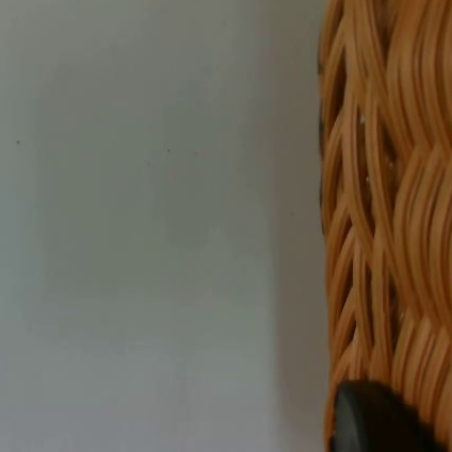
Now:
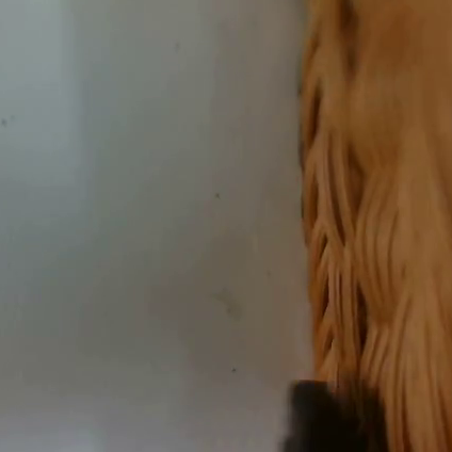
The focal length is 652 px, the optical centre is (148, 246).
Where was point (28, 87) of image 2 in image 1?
out of view
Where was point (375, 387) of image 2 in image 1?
on the gripper
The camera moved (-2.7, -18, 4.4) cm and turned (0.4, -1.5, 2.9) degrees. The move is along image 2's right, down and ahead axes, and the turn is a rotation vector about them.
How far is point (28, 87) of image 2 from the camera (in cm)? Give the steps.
In image 1: out of view, so can't triangulate
Estimated depth ≈ 12.1 cm
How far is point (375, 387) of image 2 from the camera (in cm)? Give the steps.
In image 1: it moves with the camera, so can't triangulate
Estimated depth ≈ 10.7 cm
